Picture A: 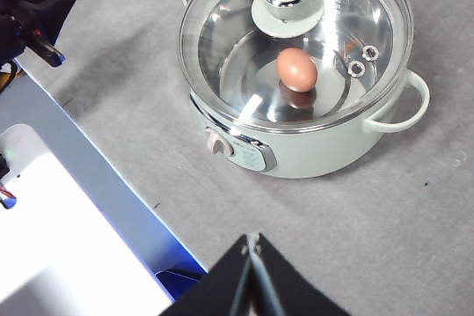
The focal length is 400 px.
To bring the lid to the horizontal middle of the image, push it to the left.
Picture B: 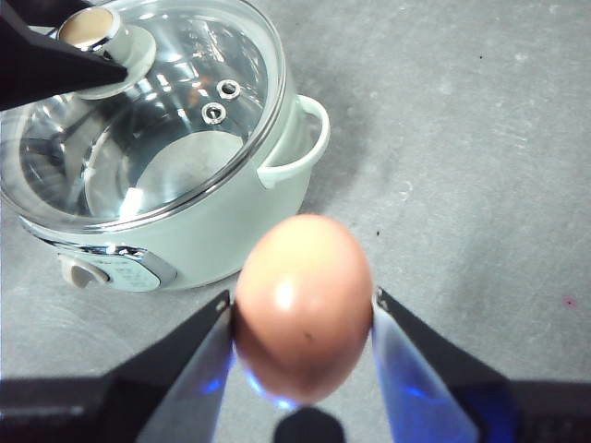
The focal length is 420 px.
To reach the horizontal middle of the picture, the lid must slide right.
